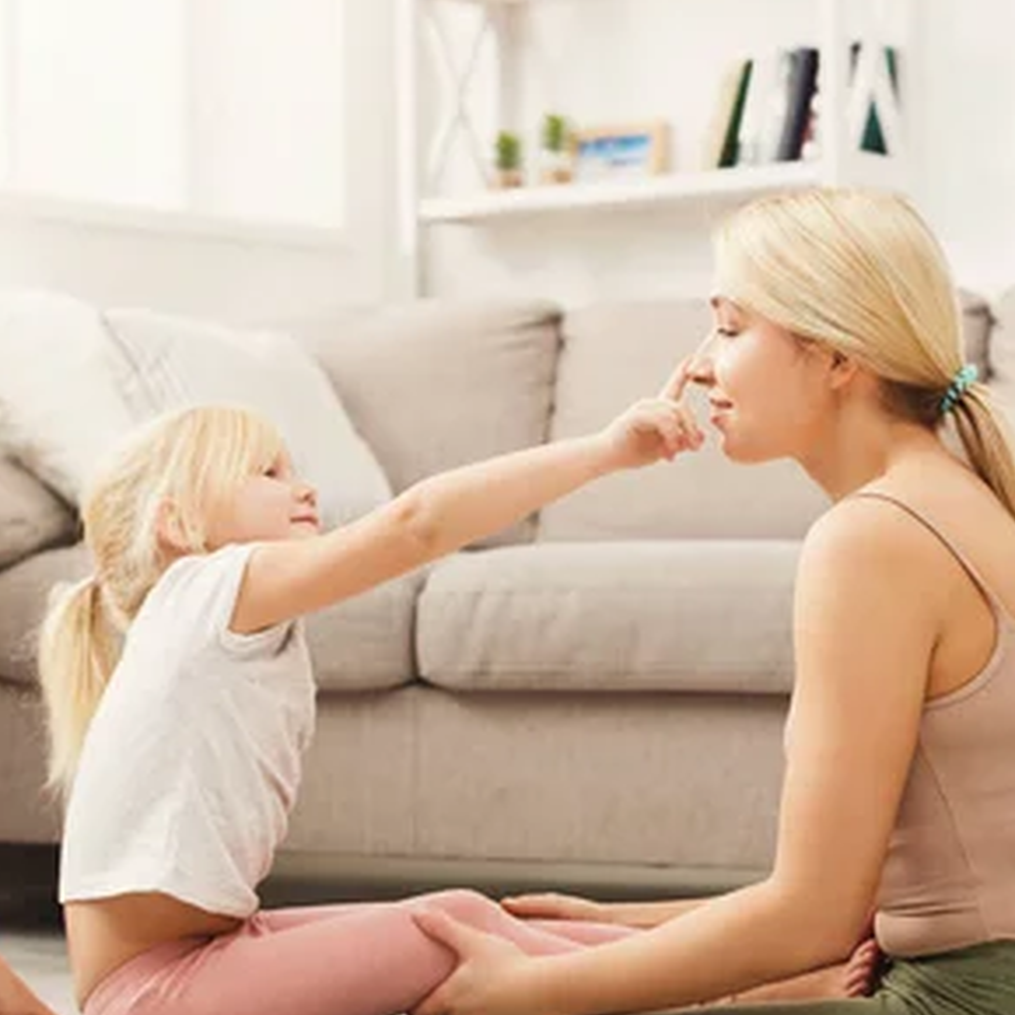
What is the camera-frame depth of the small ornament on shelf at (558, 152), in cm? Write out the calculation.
Edge pixels: (556, 113), (556, 183)
Actual size across the view ~ 12.6 cm
Size in pixels = 183 - 113 = 70 px
Focal length ~ 2710 px
Distance = focal length * actual size / size in pixels = 2710 * 12.6 / 70 = 487.8 cm
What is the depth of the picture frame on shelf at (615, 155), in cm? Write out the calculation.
Edge pixels: (573, 155), (669, 147)
Actual size across the view ~ 17.5 cm
Size in pixels = sqrt((669 - 573)**2 + (155 - 147)**2) = 96 px
Distance = focal length * actual size / size in pixels = 2710 * 17.5 / 96 = 494.0 cm
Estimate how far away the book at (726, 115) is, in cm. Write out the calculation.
Edge pixels: (746, 59), (718, 170)
Actual size across the view ~ 19.7 cm
Size in pixels = sqrt((746 - 718)**2 + (170 - 59)**2) = 114 px
Distance = focal length * actual size / size in pixels = 2710 * 19.7 / 114 = 468.3 cm
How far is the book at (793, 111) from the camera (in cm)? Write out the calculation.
Edge pixels: (803, 46), (787, 162)
Actual size across the view ~ 19.9 cm
Size in pixels = sqrt((803 - 787)**2 + (162 - 46)**2) = 117 px
Distance = focal length * actual size / size in pixels = 2710 * 19.9 / 117 = 460.9 cm
